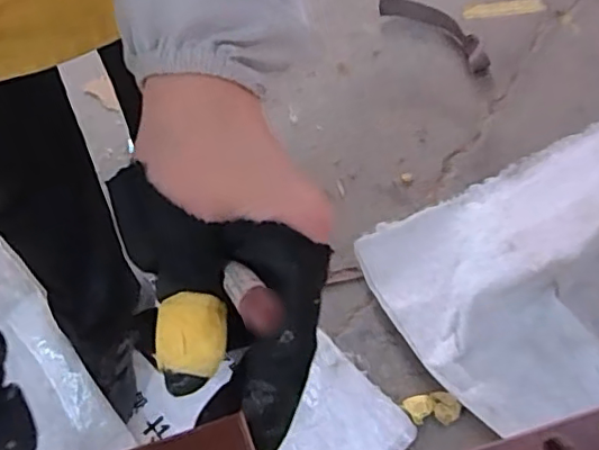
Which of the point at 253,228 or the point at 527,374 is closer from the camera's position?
the point at 253,228

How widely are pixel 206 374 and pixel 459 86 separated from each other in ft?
3.41

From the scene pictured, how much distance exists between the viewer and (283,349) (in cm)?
22.6

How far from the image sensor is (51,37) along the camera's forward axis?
0.46 meters

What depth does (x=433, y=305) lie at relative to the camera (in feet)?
3.06

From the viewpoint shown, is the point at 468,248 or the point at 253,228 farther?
the point at 468,248

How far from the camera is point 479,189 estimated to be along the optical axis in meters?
1.00

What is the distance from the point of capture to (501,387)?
0.87m

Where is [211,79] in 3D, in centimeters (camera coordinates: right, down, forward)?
(-3.3, -5.4, 24.3)

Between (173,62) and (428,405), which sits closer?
(173,62)

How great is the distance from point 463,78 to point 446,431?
2.070 ft

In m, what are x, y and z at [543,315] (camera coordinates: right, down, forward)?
(0.331, 0.124, 0.879)

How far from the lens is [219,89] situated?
0.24 metres

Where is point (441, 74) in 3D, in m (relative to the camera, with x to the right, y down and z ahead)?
(0.252, -0.266, 1.178)

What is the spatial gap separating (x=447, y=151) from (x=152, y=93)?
35.27 inches

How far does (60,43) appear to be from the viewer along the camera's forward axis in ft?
1.53

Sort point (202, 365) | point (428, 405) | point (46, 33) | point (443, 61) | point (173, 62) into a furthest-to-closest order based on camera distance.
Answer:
point (443, 61), point (428, 405), point (46, 33), point (173, 62), point (202, 365)

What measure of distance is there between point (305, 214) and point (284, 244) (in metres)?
0.02

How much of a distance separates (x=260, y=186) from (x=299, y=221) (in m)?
0.02

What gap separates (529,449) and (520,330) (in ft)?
2.31

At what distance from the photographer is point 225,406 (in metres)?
0.24

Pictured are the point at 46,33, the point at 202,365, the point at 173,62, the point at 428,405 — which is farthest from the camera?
the point at 428,405

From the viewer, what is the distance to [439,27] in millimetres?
1227
